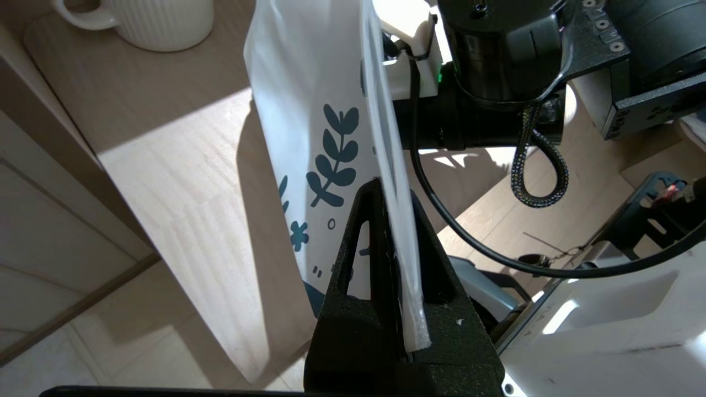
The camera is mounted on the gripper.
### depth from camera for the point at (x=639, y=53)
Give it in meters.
0.190 m

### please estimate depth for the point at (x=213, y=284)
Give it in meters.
0.264 m

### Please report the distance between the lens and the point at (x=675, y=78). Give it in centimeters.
18.4 cm

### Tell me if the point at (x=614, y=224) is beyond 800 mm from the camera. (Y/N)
N

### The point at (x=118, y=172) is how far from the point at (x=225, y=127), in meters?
0.090 m

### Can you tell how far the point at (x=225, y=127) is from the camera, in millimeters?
314 mm

